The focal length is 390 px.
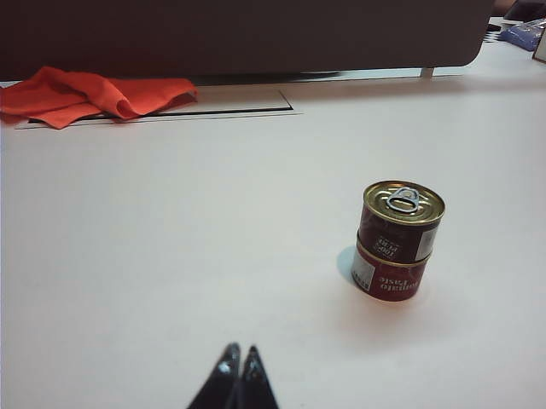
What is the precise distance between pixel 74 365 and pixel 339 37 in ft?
2.142

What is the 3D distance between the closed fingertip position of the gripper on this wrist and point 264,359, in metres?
0.164

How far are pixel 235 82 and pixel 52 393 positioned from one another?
60.8cm

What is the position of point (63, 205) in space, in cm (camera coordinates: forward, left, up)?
(37.9, 21.1, 0.0)

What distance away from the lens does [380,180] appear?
443mm

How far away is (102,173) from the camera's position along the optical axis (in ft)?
1.423

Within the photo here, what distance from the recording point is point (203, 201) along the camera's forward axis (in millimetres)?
394

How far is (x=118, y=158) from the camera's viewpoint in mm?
462

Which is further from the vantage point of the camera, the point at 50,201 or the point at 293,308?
the point at 50,201

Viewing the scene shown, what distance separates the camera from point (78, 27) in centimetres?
60.3

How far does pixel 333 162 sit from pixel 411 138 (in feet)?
0.465

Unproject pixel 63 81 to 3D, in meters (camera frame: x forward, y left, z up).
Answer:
(0.605, 0.337, 0.193)

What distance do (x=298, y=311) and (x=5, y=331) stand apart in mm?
197

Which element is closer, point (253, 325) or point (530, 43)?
point (253, 325)

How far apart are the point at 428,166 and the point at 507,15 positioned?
1.248 meters

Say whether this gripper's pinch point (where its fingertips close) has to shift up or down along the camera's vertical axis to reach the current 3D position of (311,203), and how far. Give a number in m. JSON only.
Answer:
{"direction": "up", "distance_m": 0.040}

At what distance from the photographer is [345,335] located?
0.867 feet

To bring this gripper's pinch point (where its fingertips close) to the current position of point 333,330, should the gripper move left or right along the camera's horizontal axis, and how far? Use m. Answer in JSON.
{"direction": "right", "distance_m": 0.046}

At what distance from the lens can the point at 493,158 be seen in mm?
500

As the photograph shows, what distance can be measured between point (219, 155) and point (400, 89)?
1.377 ft

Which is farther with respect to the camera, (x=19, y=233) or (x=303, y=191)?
(x=303, y=191)

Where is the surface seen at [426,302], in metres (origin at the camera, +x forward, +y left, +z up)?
(0.292, -0.110, -0.073)

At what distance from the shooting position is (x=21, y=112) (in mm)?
553

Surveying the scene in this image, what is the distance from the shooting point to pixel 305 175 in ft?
1.463

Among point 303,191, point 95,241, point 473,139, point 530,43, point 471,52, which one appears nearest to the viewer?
point 95,241

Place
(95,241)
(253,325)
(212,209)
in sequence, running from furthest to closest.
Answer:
(212,209) > (95,241) > (253,325)

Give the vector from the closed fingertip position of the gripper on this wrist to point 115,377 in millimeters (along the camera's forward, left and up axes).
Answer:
(139, 90, -66)
